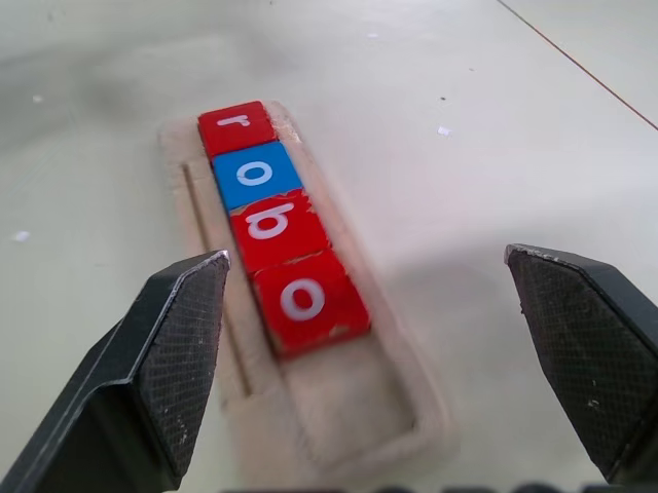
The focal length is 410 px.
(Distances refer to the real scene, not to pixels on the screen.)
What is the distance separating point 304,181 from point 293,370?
0.082 metres

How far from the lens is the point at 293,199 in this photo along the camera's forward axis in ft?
0.527

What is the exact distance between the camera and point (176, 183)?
0.176 meters

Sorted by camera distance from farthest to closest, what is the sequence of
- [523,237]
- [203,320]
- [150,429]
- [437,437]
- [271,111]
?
[271,111]
[523,237]
[437,437]
[203,320]
[150,429]

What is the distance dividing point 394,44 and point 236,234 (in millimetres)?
162

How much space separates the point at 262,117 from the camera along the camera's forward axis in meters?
0.192

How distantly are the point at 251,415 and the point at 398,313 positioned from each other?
5.7 centimetres

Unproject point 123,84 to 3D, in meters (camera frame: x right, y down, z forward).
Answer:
(-0.111, -0.090, 0.224)

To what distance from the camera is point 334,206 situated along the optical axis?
167 mm

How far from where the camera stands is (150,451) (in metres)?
0.064

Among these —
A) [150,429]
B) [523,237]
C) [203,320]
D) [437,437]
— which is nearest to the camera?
[150,429]

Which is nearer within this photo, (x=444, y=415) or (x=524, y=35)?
(x=444, y=415)

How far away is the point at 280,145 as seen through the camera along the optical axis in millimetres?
181

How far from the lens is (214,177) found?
176mm

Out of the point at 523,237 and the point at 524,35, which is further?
the point at 524,35

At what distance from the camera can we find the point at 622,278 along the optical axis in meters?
0.071

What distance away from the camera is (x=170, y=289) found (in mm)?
73

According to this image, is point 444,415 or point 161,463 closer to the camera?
point 161,463

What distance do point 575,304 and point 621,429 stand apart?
0.071 feet

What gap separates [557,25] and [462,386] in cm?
23.8

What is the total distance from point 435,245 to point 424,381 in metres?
0.052

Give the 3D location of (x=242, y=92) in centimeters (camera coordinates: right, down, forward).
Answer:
(-4.4, -8.2, 21.6)

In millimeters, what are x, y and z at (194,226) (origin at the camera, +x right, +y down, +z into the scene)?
(-51, -8, 162)
